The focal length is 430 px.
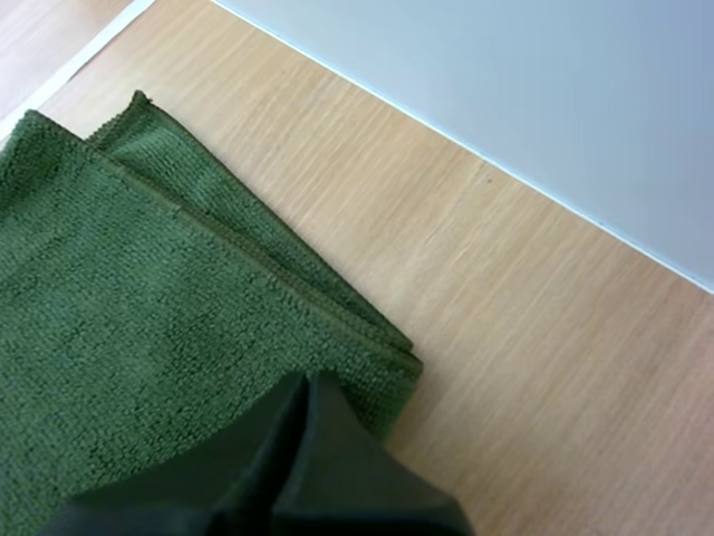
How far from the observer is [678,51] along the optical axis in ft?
0.511

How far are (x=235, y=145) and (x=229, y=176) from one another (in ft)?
0.084

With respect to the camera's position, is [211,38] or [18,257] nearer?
[18,257]

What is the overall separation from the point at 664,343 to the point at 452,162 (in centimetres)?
9.0

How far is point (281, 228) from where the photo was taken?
0.157 m

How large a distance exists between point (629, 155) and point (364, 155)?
9.5cm

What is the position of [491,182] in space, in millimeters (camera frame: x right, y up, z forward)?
(47, 32, 156)

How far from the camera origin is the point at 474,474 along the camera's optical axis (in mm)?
126

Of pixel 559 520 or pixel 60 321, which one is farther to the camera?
pixel 60 321

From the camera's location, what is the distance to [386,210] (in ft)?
0.527

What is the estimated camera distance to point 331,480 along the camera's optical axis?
0.193 feet

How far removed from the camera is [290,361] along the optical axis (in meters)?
0.134

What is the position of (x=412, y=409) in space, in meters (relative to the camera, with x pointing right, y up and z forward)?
(0.016, -0.043, 0.135)

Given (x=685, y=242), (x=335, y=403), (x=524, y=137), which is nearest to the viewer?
(x=335, y=403)

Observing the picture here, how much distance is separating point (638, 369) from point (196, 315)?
0.455 ft

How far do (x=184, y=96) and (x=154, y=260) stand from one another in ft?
0.304

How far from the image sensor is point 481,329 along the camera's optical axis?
0.139 meters

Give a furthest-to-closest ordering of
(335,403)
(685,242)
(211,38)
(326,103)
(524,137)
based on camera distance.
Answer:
1. (211,38)
2. (326,103)
3. (524,137)
4. (685,242)
5. (335,403)

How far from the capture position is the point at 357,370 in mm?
127

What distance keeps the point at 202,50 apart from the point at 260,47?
0.102ft

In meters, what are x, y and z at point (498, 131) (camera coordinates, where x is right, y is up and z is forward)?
(0.051, 0.053, 0.162)

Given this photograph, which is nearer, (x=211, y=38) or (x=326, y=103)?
(x=326, y=103)

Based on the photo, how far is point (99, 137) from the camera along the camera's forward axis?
0.590ft
